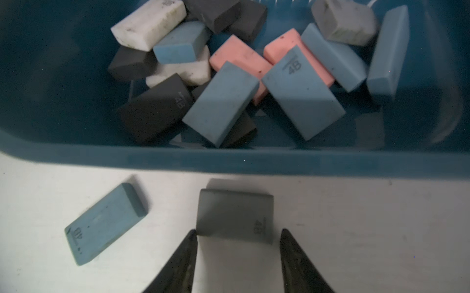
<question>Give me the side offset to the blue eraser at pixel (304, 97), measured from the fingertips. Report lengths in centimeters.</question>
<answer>Right: 3.6 cm.</answer>
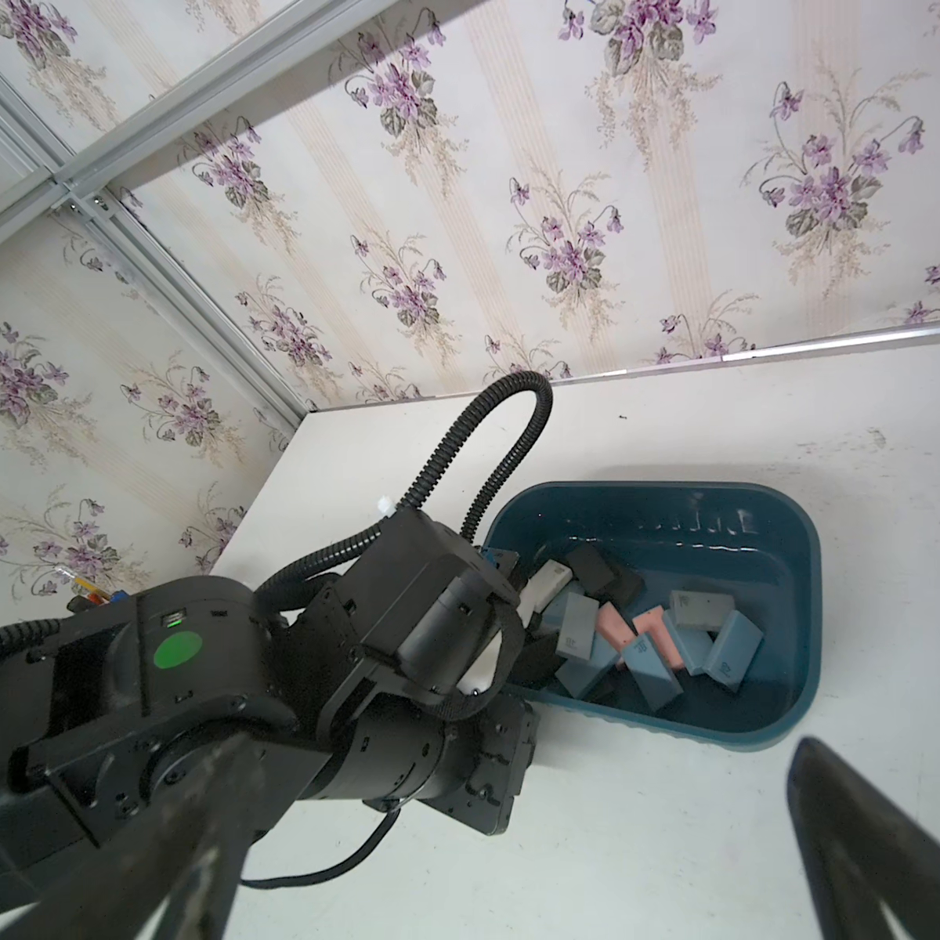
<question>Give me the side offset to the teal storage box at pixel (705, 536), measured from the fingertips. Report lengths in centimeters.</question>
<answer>Right: 14.7 cm.</answer>
